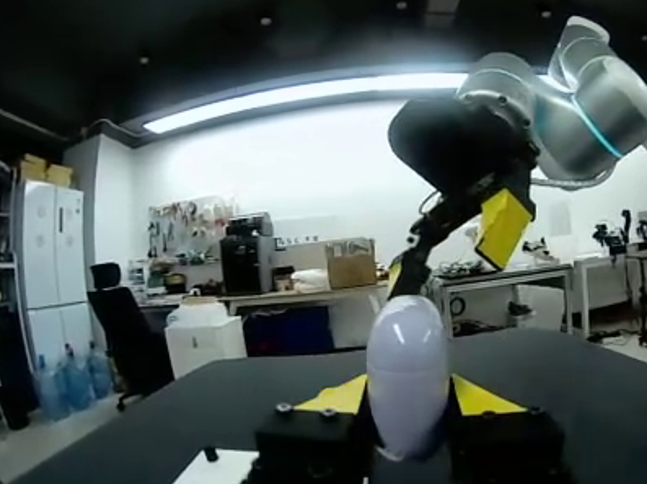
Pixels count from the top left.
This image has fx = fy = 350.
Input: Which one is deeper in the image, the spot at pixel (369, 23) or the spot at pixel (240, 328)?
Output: The spot at pixel (369, 23) is further away.
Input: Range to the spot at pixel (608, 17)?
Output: Estimated at 205 cm.
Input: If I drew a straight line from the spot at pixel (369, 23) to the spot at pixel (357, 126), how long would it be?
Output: 106 cm
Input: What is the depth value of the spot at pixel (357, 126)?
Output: About 321 cm.
